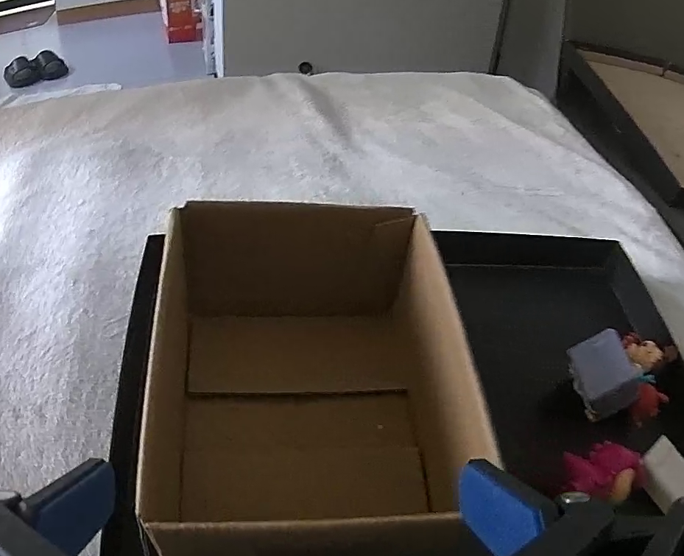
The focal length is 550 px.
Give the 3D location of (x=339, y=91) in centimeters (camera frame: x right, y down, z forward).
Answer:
(0.1, -25.0, 70.8)

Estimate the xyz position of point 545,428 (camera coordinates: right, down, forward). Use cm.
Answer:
(14.1, 9.9, 34.5)

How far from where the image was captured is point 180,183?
530mm

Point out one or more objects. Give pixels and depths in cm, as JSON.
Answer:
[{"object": "black tray", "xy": [536, 278], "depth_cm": 45.4}, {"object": "purple-grey cube", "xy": [602, 377], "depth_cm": 32.8}, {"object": "empty cardboard box", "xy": [300, 402], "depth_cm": 33.0}]

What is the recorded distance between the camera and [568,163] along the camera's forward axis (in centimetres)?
61.3

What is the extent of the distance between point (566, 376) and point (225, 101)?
20.33 inches

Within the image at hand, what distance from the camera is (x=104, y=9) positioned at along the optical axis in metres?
2.333

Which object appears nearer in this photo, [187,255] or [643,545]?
[643,545]

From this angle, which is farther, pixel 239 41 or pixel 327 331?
pixel 239 41

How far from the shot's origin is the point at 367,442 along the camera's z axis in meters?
0.315

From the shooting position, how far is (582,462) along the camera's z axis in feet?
0.986

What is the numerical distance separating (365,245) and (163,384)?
15.0 centimetres

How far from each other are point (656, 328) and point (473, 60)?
159.3 centimetres

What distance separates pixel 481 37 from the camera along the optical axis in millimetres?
1712

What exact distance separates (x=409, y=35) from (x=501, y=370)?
60.71 inches

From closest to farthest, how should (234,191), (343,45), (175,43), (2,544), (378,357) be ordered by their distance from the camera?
(2,544) → (378,357) → (234,191) → (343,45) → (175,43)

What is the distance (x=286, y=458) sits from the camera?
0.985 feet

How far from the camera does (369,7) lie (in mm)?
1561
